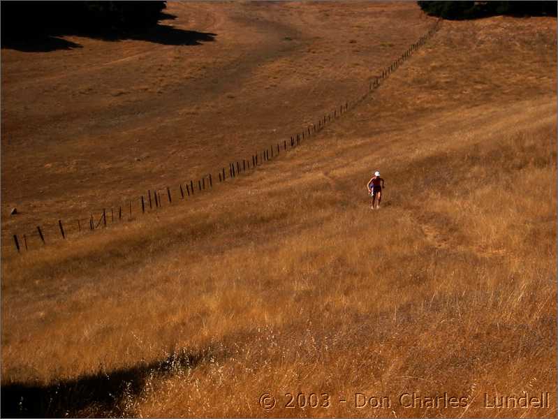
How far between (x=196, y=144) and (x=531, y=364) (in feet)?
138

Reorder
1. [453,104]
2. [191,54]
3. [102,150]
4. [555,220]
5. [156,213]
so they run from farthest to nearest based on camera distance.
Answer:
[191,54], [453,104], [102,150], [156,213], [555,220]

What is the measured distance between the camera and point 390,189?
80.7 ft

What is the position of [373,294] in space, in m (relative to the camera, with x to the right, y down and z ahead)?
(2.07, 1.85, 10.60)

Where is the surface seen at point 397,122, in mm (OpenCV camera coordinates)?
(12004, -8791, 49219)

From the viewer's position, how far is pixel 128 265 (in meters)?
19.6

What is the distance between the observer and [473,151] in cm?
2720

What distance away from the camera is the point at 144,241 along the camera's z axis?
71.7ft

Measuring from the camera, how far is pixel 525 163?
946 inches

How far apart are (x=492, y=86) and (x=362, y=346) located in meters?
61.2

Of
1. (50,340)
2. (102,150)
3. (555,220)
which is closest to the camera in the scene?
(50,340)

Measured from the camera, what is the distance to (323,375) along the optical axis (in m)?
5.43

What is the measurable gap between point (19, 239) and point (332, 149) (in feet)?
81.2

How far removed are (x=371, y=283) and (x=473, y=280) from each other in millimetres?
2289

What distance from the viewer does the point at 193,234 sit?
22.2 m

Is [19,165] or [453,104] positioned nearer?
[19,165]

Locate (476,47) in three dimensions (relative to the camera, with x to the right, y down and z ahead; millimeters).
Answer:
(31339, -25747, 77188)

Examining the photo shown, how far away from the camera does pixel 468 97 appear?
5588cm

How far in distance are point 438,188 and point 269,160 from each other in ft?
64.8

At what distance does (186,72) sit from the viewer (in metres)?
69.1

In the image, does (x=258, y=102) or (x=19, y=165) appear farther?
(x=258, y=102)

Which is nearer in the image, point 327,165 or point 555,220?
point 555,220

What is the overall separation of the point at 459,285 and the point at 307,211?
529 inches
